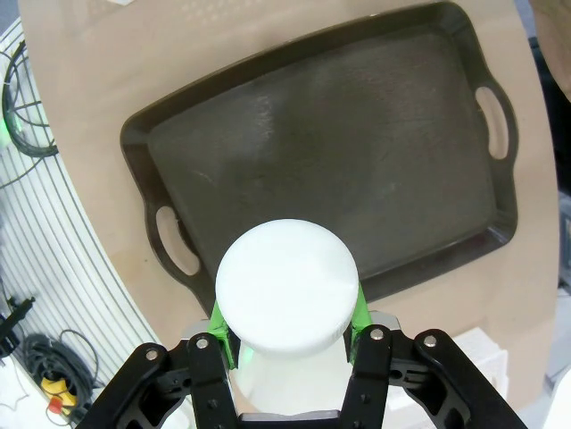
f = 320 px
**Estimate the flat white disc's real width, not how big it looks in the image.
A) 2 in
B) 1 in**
A

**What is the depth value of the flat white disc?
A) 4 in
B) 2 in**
A

